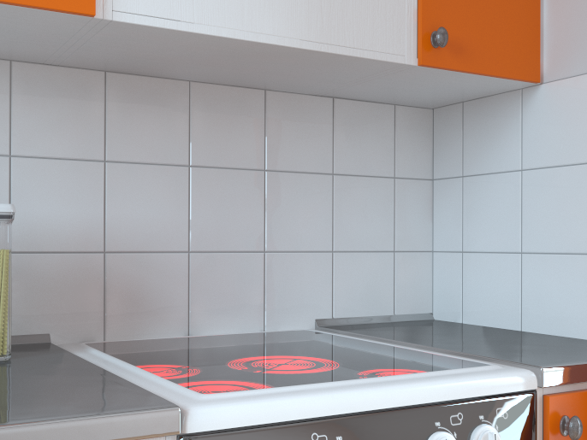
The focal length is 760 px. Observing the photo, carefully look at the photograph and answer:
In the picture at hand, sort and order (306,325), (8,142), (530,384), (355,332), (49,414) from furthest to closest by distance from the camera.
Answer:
(306,325), (355,332), (8,142), (530,384), (49,414)

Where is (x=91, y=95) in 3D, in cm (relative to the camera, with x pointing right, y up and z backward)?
(-41, 25, -153)

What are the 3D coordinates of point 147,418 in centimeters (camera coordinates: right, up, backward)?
(-17, -23, -88)

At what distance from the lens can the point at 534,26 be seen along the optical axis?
1677 millimetres

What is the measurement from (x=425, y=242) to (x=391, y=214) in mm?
131

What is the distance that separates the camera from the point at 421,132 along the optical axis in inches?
77.8

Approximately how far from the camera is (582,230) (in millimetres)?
1591

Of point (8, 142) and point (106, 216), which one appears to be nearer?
point (8, 142)

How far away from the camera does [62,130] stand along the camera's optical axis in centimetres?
150

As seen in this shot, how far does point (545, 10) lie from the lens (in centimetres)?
169

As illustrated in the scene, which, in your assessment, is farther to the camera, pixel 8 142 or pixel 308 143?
pixel 308 143

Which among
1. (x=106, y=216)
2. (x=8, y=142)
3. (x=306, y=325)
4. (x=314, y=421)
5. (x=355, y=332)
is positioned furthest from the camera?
(x=306, y=325)

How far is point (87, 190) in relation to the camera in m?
1.52

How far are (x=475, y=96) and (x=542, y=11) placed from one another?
0.24 m

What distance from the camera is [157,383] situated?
107 centimetres

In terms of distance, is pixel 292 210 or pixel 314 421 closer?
pixel 314 421

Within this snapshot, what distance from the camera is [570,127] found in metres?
1.62

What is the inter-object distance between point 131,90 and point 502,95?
0.85m

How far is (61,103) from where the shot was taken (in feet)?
4.92

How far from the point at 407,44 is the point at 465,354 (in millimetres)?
608

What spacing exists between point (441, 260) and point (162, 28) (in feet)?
3.31

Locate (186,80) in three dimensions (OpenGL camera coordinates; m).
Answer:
(-0.23, 0.30, -1.64)

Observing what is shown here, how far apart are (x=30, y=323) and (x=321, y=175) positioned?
0.75 metres
